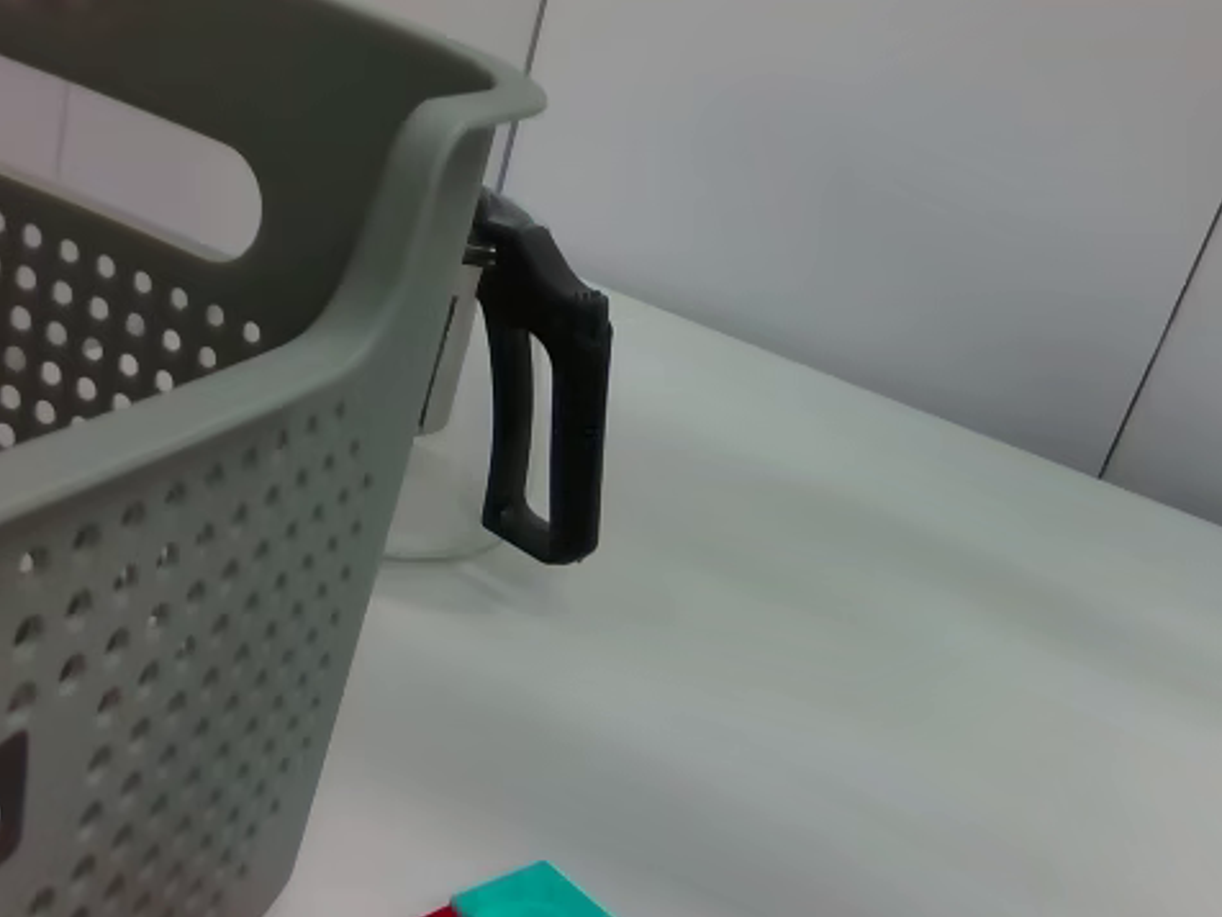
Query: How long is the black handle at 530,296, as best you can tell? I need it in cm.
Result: 10.9
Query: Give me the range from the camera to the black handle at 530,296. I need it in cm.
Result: 49.4
